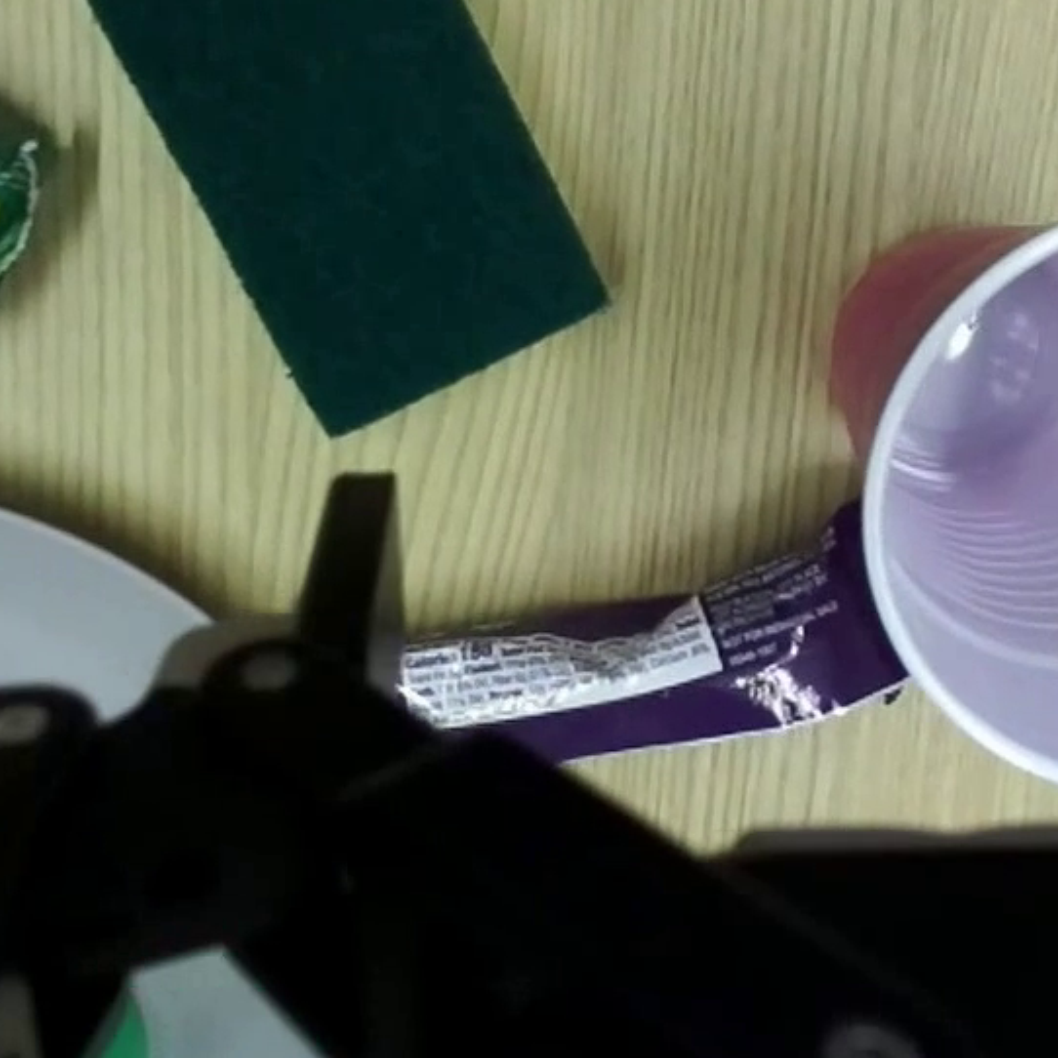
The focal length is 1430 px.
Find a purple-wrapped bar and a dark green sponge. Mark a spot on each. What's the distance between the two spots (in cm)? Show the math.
Purple-wrapped bar: pixel (637, 674), depth ≈ 31.4 cm
Dark green sponge: pixel (299, 49), depth ≈ 29.7 cm
Offset across the image ≈ 15.1 cm
Depth offset = 31.4 - 29.7 = 1.7 cm
Distance = √(offset across the image² + depth offset²) = √(15.1² + 1.7²) = 15.2 cm
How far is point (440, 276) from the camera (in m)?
0.306
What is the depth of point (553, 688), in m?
0.318
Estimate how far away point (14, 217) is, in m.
0.305
